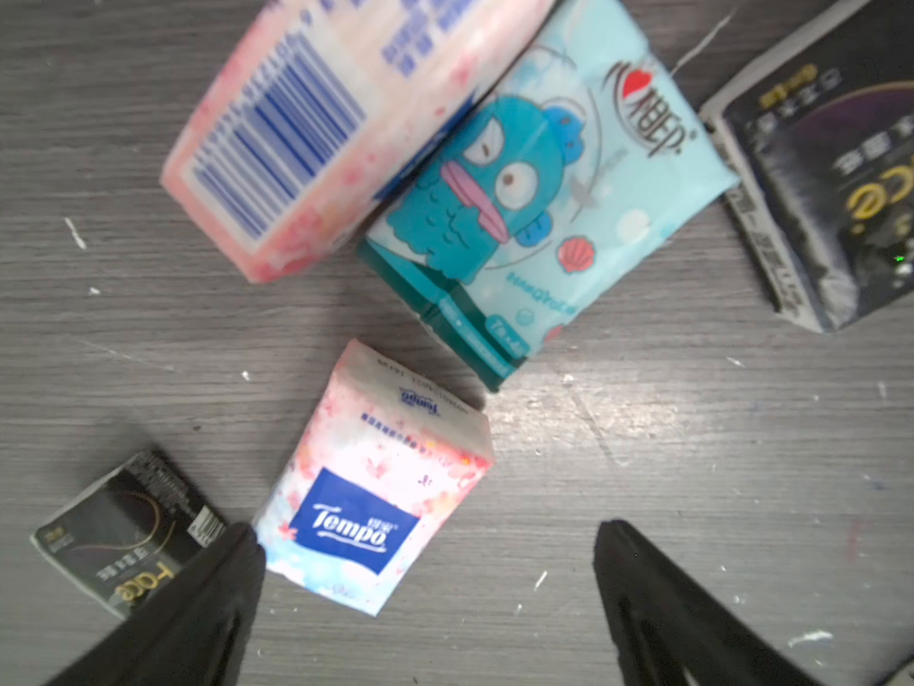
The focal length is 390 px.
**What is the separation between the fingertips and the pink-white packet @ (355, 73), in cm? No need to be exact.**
9 cm

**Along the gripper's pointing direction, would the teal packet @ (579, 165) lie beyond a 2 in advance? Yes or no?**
no

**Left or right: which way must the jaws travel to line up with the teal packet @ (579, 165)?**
right

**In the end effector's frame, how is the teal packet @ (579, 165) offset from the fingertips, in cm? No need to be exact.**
right 3 cm, then up 8 cm, then forward 2 cm

